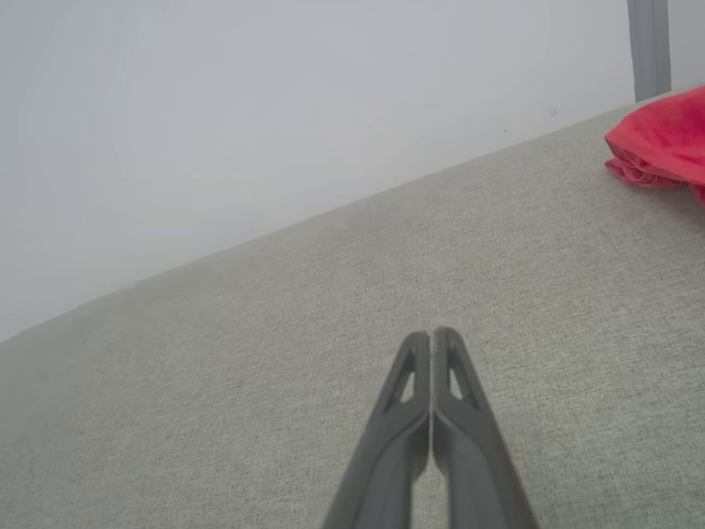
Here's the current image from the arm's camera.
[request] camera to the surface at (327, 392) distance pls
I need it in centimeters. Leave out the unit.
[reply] 24.8
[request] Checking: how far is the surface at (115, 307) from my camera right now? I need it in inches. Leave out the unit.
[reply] 20.0
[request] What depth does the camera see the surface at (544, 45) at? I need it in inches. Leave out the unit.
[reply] 20.4
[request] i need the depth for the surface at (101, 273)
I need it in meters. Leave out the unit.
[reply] 0.750
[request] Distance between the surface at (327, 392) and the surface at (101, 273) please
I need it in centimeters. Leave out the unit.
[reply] 62.7
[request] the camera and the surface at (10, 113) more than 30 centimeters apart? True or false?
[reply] true
